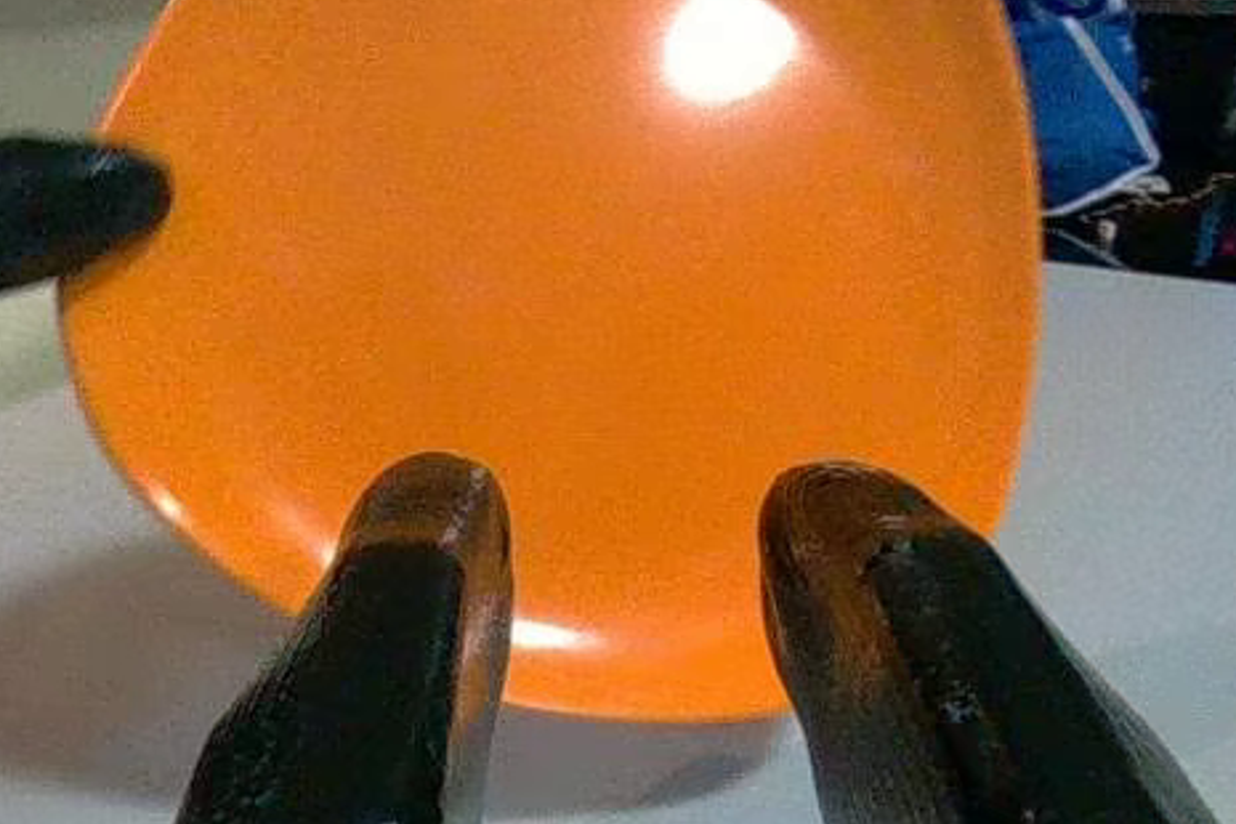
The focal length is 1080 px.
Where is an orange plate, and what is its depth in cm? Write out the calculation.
Pixel: (586, 118)
Endpoints: (126, 253), (1035, 253)
Size in pixels = 1035 - 126 = 909 px
Real size: about 20.5 cm
Distance from the camera = focal length * real size / size in pixels = 1080 * 20.5 / 909 = 24.4 cm
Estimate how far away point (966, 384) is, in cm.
27.4
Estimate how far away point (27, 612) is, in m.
0.398
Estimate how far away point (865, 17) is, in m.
0.258
